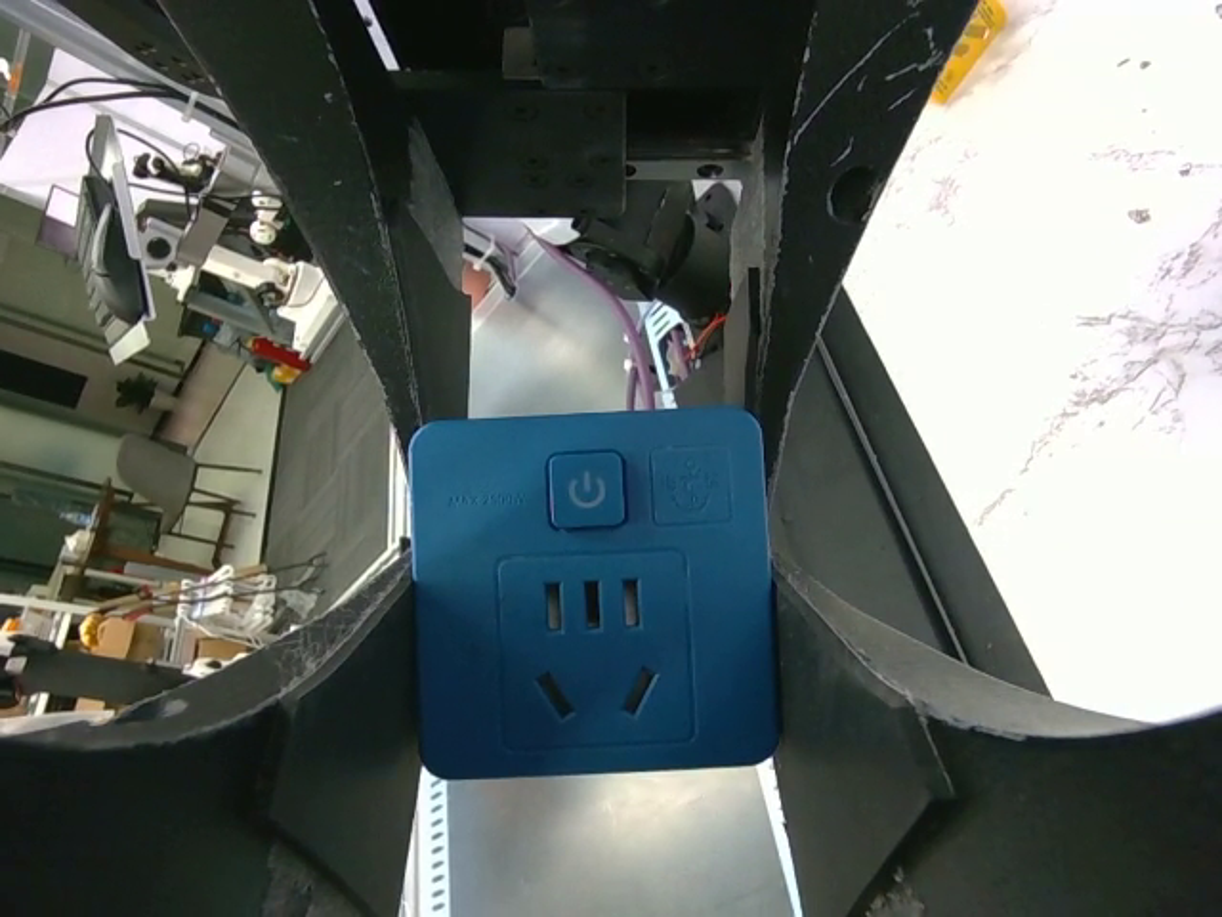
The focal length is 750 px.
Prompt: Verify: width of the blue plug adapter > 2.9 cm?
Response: Yes.

